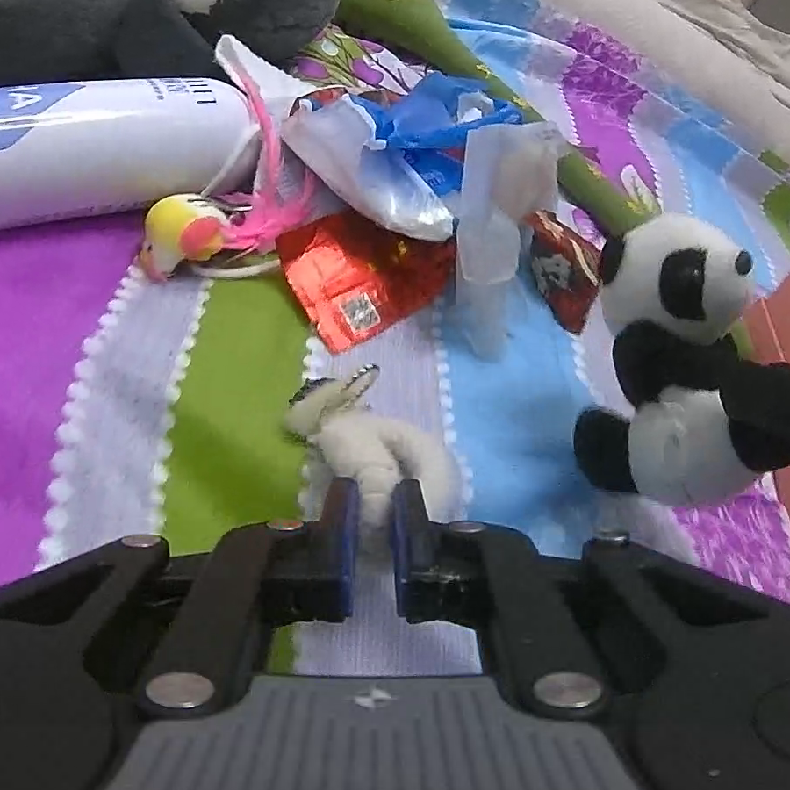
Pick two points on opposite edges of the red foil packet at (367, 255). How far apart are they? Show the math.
Physical size ≈ 5.5 cm
Edges: (345, 211), (400, 320)
Apparent size = sqrt((400 - 345)^2 + (320 - 211)^2) = 122 px
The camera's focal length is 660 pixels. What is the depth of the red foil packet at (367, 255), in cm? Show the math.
Depth = focal length * physical size / apparent size = 660 * 5.5 / 122 = 29.8 cm
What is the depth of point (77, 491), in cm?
17.9
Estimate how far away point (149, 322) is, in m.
0.239
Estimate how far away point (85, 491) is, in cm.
18.0
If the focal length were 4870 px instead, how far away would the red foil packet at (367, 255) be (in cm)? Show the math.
Depth = focal length * physical size / apparent size = 4870 * 5.5 / 122 = 219.5 cm
